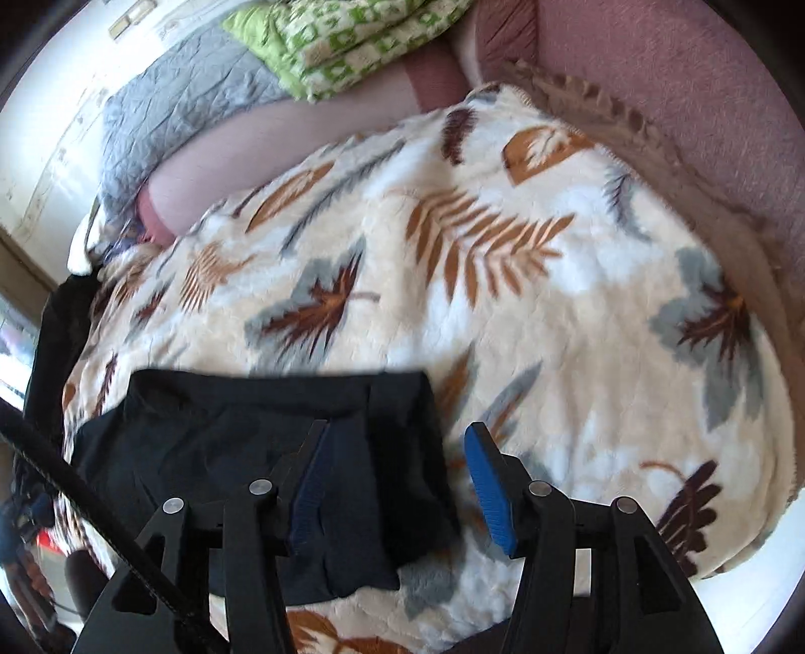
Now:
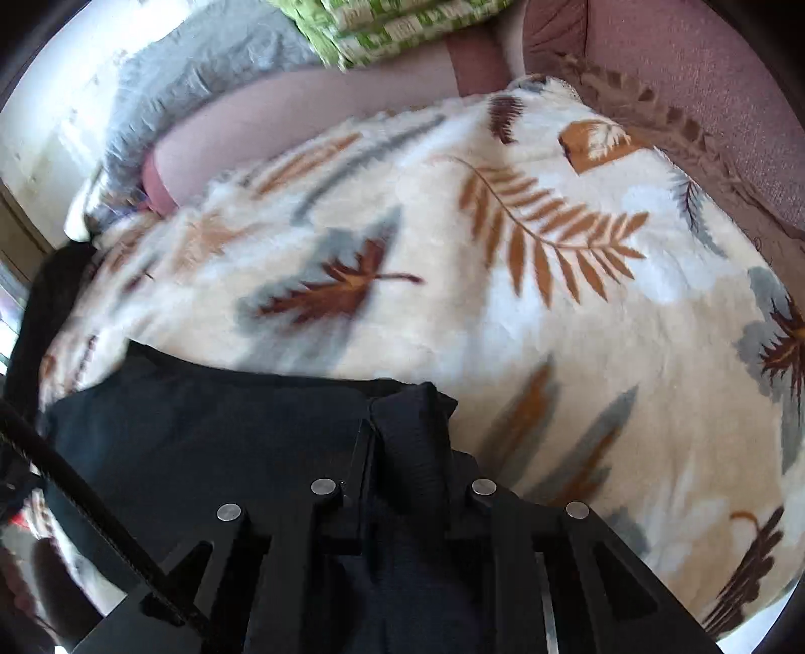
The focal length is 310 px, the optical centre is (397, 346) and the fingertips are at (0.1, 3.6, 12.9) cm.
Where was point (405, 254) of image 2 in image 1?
[367, 278]
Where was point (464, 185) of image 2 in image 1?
[411, 215]
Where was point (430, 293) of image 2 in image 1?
[385, 306]
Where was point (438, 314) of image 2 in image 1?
[391, 321]
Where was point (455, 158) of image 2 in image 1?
[406, 191]
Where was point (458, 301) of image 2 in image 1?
[404, 311]
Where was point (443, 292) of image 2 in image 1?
[394, 305]
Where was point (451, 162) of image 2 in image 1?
[402, 196]
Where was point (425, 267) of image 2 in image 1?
[382, 287]
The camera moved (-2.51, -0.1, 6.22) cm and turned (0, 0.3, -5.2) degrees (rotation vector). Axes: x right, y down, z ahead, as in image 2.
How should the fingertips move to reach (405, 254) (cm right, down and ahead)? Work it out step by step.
Match in image 1: (367, 278)
Lens distortion: small
With the camera's turn undone = (367, 278) rotated by (0, -0.3, 5.2) degrees = (372, 275)
Shift in x = 372 - 405 = -33 px
Pixels from centre = 372 - 397 = -25 px
Depth = (focal length * move right - pixels from centre * move ahead) / shift = (310 * (-2.51) - (-25) * 6.22) / (-33) = (-778.1 - (-155.5)) / (-33) = -622.6 / (-33) = 18.9 cm
Right of the camera = (x - centre x) * depth / focal length = (405 - 397) * 18.9 / 310 = 0.5 cm
Down from the camera = (y - centre y) * depth / focal length = (254 - 346) * 18.9 / 310 = -5.6 cm
Offset = (right, down, depth) - fingertips = (0.5, -5.6, 18.9) - (0.1, 3.6, 12.9) = (0.4, -9.2, 6.0) cm
Between the fingers? no
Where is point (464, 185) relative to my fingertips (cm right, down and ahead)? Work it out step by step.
Match in image 1: (411, 215)
Lens distortion: too large to triangulate
Depth by eye ~ 18.6 cm
Right of the camera ~ 4.5 cm
Down from the camera ~ -10.9 cm
Offset = (right, down, depth) - fingertips = (4.5, -10.9, 18.6) - (0.1, 3.6, 12.9) = (4.4, -14.5, 5.7) cm
Between the fingers? no
